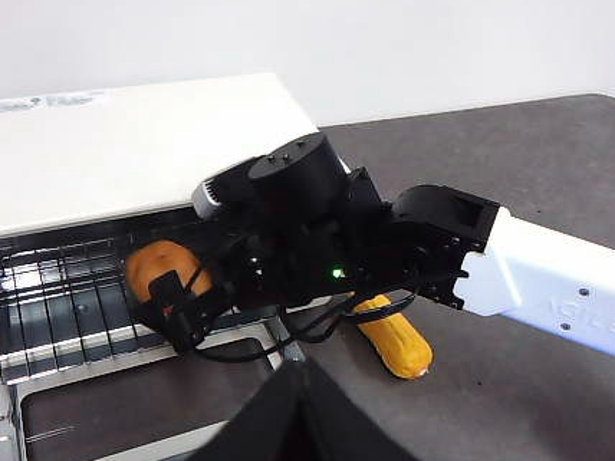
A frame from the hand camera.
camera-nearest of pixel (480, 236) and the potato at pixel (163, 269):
Pixel (480, 236).
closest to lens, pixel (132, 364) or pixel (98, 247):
Pixel (132, 364).
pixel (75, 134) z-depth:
60 centimeters.
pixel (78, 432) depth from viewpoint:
59 centimeters.
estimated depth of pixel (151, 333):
64 centimeters.
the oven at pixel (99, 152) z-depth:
58 centimeters.
